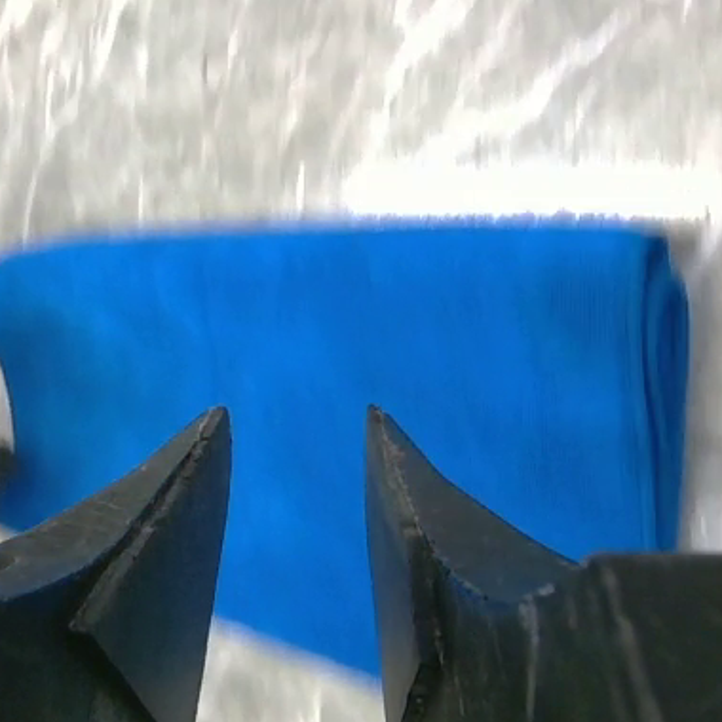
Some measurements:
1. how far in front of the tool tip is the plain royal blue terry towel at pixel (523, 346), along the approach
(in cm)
5.0 cm
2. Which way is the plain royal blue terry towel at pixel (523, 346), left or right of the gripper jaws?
right
